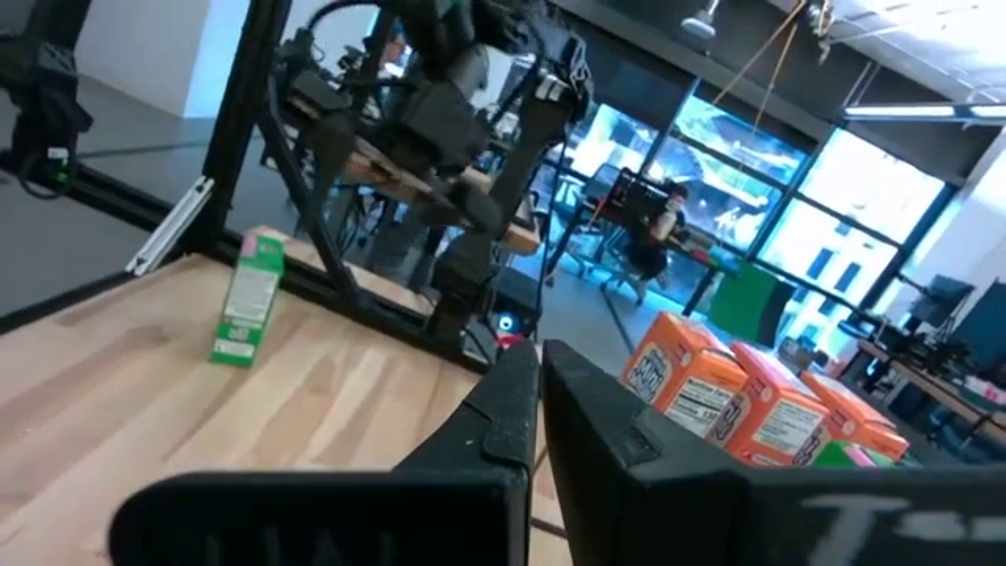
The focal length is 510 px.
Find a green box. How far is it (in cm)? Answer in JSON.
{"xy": [252, 299], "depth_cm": 50.7}
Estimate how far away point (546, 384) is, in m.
0.09
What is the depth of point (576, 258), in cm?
457.3
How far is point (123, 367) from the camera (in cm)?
46.6
